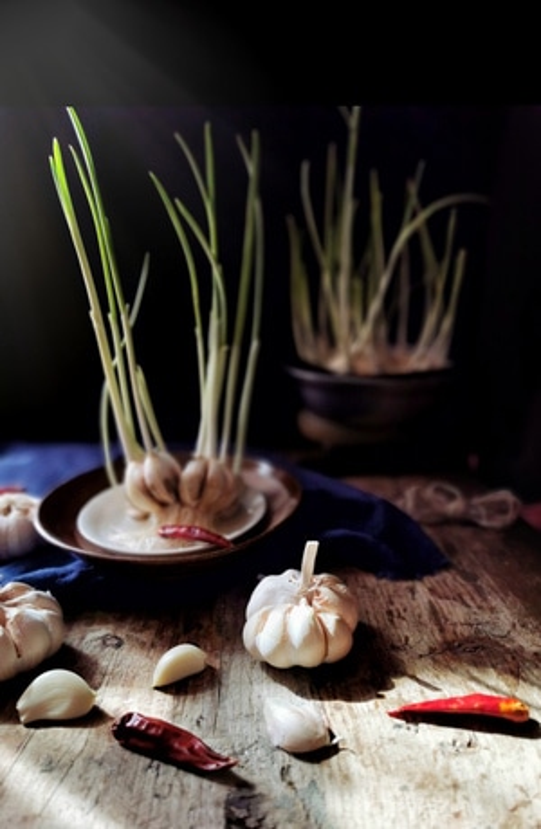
Edge to edge, how wide is the garlic clove near column 56, row 698, in cm?

Approximately 2.1 centimeters.

The garlic clove near column 56, row 698 length, in cm?

Approximately 3.4 centimeters.

Please tell me the depth of the dried red chili pepper near column 469, row 707 as seen from the camera. (Unit: cm)

Approximately 55.6 centimeters.

